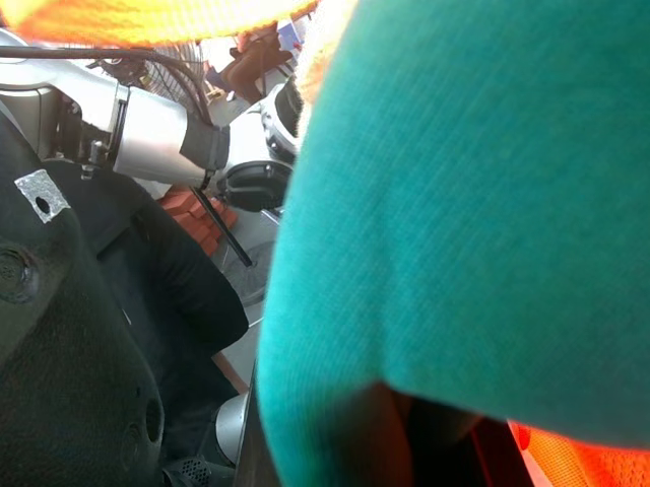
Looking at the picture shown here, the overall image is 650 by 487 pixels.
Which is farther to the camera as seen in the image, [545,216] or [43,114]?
[43,114]

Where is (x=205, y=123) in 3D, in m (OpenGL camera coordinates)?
(-0.092, 0.097, -0.324)

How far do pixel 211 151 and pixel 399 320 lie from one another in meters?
0.297

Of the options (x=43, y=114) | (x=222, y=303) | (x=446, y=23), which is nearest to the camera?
(x=446, y=23)

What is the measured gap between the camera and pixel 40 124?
0.819ft

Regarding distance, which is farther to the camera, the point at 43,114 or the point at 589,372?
the point at 43,114

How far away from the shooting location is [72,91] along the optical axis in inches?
10.43

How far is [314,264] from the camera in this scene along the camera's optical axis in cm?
5.5

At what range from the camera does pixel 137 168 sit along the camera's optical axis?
1.017 ft

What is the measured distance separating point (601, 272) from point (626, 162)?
0.56 inches

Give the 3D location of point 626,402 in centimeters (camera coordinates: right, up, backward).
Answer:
(4.1, -2.1, -5.3)

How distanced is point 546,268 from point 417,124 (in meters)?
0.026

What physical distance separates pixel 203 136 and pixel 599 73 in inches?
12.01

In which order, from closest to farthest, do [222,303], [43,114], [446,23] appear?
1. [446,23]
2. [43,114]
3. [222,303]

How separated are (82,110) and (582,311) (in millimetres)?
311

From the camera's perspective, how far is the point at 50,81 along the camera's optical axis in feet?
0.830

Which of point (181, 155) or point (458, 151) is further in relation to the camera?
point (181, 155)

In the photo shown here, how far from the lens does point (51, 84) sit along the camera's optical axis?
25.3 centimetres

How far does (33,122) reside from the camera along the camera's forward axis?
9.62 inches

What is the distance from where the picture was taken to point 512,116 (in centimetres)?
5.1

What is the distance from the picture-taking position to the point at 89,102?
0.274 meters

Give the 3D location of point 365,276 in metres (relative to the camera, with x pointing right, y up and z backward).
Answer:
(0.006, -0.005, -0.055)

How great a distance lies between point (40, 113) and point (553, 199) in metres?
0.294
